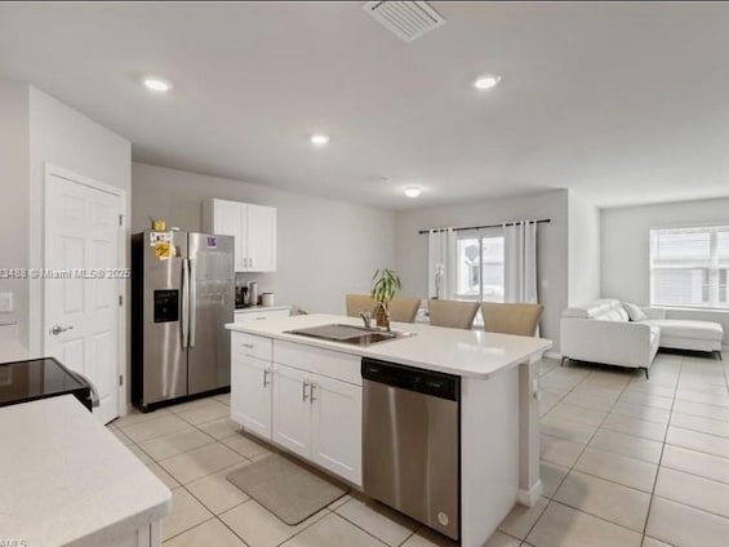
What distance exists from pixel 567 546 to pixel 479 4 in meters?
2.63

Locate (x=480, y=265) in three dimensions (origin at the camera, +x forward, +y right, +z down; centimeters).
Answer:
(654, 206, -15)

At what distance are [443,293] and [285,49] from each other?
17.7 feet

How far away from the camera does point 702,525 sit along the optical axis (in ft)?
6.35

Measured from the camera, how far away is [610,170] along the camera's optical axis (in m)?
4.46

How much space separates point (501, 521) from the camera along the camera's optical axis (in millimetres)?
2019

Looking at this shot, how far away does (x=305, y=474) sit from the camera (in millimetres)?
2544

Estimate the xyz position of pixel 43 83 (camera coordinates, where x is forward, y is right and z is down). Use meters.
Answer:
(2.54, -2.07, -1.23)

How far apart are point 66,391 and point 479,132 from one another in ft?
10.7

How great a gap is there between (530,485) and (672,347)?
17.7 feet

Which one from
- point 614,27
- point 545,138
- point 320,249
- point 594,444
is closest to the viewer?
point 614,27

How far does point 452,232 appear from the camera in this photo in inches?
267

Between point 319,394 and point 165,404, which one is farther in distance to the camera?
point 165,404

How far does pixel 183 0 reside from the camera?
5.68 feet

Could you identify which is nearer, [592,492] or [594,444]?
[592,492]

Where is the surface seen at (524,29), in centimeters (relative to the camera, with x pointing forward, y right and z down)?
(186, 81, -123)

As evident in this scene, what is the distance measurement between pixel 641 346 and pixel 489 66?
13.8 ft

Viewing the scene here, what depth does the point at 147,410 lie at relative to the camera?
3.70 m

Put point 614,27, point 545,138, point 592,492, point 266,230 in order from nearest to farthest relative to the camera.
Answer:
1. point 614,27
2. point 592,492
3. point 545,138
4. point 266,230

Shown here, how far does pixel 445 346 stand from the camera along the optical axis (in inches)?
88.6

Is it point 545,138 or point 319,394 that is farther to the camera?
point 545,138

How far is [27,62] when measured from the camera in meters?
2.30

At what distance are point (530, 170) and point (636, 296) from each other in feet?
13.6
